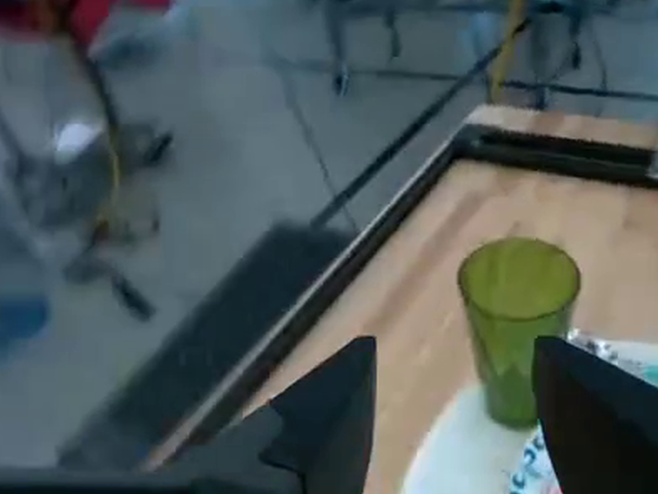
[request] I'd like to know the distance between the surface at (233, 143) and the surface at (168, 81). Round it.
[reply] 4 ft
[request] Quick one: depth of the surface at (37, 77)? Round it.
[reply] 13 ft
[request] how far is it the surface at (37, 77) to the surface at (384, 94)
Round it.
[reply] 8 ft
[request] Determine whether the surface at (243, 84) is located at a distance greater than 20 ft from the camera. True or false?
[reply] false
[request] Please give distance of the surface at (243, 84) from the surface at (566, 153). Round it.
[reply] 10 ft
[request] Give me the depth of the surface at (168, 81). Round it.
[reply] 13 ft
